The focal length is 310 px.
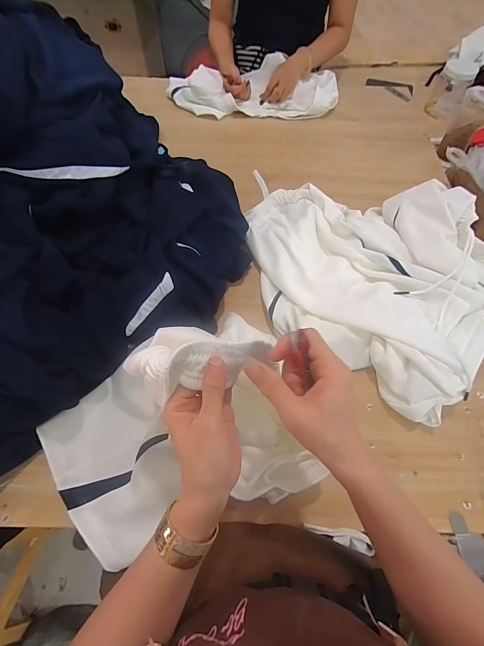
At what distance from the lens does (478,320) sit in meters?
0.55

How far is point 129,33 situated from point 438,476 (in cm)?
221.2

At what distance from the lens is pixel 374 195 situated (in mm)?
720

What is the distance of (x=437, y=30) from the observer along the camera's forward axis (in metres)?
1.25

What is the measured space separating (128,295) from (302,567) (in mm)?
441

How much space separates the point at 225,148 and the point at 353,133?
1.146 feet

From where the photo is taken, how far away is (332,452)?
0.799 ft

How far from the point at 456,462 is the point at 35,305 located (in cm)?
66.1

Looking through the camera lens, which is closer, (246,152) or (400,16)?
(246,152)

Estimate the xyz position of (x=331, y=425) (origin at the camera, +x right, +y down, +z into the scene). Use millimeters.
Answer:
(71, 81, 244)

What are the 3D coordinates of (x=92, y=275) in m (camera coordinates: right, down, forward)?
(-0.243, -0.077, 0.499)

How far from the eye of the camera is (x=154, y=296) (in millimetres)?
494

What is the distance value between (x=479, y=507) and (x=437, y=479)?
0.205ft

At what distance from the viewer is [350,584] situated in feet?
1.15

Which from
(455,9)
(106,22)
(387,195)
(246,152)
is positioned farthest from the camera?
(106,22)

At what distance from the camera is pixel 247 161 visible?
79.9cm

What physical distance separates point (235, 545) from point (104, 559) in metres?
0.18

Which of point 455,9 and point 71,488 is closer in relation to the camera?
point 71,488

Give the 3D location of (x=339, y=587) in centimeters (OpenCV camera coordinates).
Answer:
(10.9, 29.5, 34.2)

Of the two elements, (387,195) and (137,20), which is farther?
(137,20)

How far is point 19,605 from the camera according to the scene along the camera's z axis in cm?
94.6

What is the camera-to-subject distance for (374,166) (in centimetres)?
76.9

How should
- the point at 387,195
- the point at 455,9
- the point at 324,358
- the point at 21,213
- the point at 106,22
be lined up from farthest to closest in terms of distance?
the point at 106,22, the point at 455,9, the point at 387,195, the point at 21,213, the point at 324,358
